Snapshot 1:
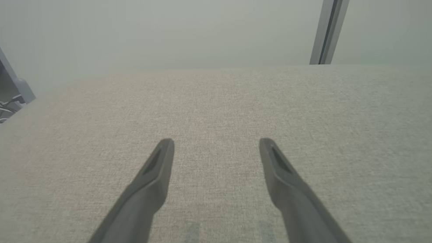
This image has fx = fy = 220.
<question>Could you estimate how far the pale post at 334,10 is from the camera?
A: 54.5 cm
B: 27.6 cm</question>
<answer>A</answer>
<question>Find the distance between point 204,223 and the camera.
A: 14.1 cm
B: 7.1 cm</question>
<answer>A</answer>
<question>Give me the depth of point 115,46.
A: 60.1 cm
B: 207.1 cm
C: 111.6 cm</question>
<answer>A</answer>
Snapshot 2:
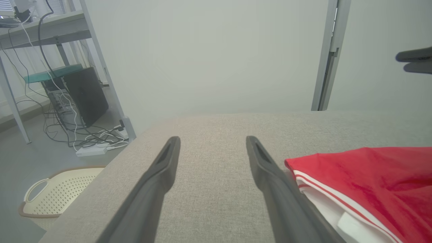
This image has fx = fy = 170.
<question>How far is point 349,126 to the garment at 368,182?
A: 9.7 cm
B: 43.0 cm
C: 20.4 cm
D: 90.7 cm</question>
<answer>C</answer>
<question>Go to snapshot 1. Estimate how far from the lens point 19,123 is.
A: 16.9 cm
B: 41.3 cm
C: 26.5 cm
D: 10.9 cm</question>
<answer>C</answer>
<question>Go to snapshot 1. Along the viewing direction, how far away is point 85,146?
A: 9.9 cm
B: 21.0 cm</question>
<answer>B</answer>
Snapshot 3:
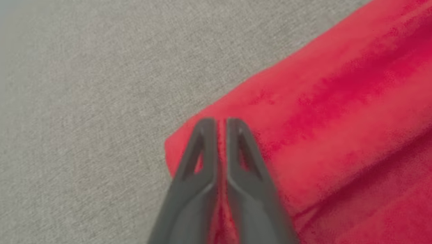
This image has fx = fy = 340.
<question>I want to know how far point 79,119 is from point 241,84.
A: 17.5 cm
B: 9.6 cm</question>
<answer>B</answer>
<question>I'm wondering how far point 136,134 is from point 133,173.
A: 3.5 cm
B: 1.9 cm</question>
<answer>B</answer>
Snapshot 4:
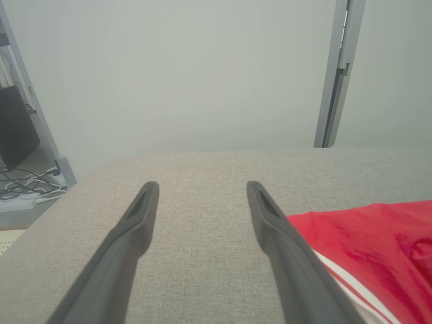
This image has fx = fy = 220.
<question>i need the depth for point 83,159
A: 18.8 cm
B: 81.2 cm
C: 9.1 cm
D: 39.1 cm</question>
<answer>B</answer>
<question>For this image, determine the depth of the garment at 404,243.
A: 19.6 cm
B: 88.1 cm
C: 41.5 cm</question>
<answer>A</answer>
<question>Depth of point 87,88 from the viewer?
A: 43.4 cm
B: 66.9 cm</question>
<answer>B</answer>
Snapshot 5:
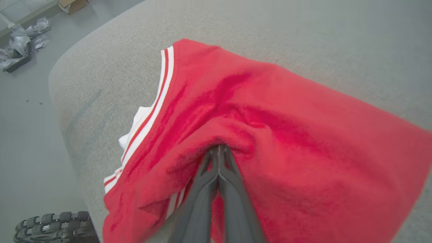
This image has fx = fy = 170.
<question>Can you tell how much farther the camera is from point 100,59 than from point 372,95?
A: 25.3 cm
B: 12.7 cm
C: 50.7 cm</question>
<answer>B</answer>
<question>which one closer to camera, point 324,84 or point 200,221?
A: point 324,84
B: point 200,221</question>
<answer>B</answer>
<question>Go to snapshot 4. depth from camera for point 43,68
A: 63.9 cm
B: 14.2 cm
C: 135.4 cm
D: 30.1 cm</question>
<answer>A</answer>
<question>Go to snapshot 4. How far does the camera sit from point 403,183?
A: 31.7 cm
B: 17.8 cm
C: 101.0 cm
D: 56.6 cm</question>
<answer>A</answer>
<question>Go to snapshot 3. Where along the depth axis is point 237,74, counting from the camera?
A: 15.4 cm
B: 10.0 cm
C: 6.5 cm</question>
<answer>A</answer>
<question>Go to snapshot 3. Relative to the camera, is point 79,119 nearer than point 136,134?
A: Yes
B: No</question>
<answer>B</answer>
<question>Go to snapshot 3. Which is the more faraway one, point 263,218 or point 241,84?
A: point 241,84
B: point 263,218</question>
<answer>A</answer>
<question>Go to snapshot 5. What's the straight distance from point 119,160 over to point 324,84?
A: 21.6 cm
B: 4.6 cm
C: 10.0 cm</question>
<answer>A</answer>
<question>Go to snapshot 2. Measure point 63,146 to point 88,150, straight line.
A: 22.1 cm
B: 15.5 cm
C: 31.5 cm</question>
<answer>C</answer>
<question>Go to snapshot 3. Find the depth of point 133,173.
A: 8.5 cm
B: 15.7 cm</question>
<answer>B</answer>
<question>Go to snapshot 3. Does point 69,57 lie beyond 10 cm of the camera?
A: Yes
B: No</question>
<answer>A</answer>
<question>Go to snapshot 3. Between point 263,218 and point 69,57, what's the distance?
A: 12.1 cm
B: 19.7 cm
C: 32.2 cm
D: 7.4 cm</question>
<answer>B</answer>
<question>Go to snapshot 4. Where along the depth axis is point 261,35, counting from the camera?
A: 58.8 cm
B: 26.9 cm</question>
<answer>A</answer>
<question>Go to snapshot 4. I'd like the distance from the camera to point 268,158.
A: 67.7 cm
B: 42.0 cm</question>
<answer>B</answer>
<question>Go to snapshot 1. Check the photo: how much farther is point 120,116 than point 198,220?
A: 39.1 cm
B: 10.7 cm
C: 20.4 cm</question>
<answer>B</answer>
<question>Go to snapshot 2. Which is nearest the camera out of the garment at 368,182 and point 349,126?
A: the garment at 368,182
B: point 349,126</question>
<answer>A</answer>
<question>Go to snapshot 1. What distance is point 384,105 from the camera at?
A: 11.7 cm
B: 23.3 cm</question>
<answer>B</answer>
